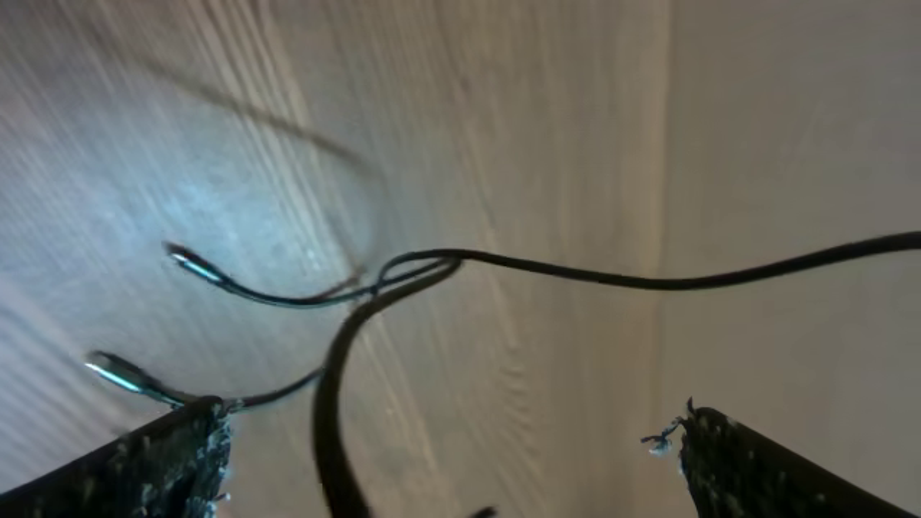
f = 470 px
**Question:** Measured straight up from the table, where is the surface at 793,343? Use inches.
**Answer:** 6.3 in

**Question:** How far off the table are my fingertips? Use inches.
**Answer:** 9.1 in

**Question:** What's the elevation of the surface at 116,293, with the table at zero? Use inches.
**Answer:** 0.0 in

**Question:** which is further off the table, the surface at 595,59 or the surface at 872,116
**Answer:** The surface at 872,116

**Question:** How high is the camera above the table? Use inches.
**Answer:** 11.4 in

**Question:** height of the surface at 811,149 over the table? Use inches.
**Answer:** 5.4 in

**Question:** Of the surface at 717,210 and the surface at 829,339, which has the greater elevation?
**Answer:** The surface at 829,339

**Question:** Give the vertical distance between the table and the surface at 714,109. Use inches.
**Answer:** 1.9 in

